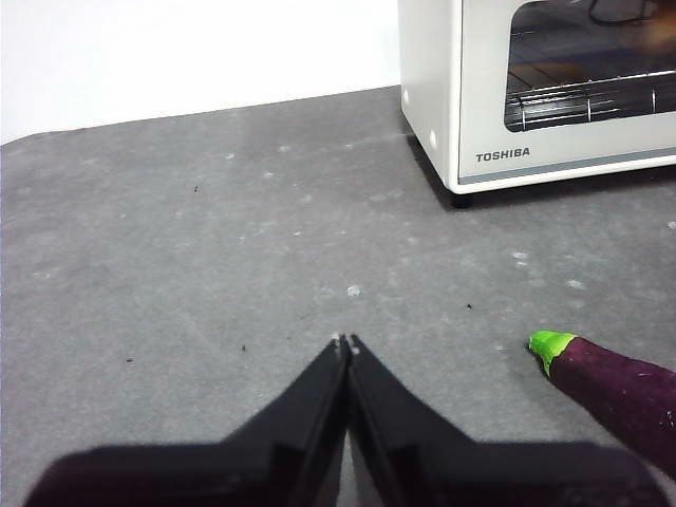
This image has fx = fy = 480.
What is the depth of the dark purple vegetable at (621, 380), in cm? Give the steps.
Physical size ≈ 3.5 cm
Endpoints: (594, 419), (637, 360)
Apparent size = √((637 − 594)² + (419 − 360)²) = 73 px
Distance from the camera = focal length × physical size ÷ apparent size = 480 × 3.5 ÷ 73 = 23.0 cm
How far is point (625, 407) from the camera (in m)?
0.215
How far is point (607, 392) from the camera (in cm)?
22.3
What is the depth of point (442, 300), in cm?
32.1
